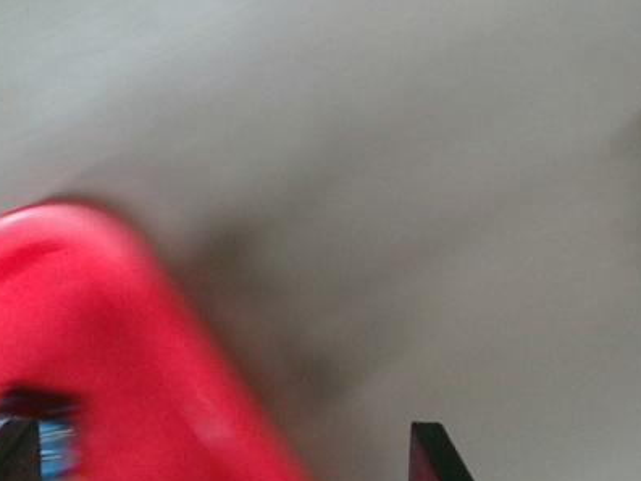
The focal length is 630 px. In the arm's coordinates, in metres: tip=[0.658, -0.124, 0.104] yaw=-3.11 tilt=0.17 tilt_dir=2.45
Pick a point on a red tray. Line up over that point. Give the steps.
Red tray: at (52, 297)
Where the gripper would land: (210, 296)
Offset right in the picture ≈ -0.064 m
Offset up in the picture ≈ 0.005 m
Picture right, in the arm's axes = (cos(yaw), sin(yaw)) = (cos(-3.11), sin(-3.11)) = (-1.000, -0.032)
Picture up, in the arm's axes = (-sin(yaw), cos(yaw)) = (0.032, -1.000)
Move = offset right × picture right + offset up × picture up = -0.064 × (-1.000, -0.032) + 0.005 × (0.032, -1.000) = (0.064, -0.003) m
Goal = tip + move = (0.658, -0.124) + (0.064, -0.003) = (0.722, -0.127) m
Length of the move = √(0.064² + (-0.003)²) = 0.064 m
Lined up before moving (within 0.02 m)? 0.064 ≥ 0.02, so no
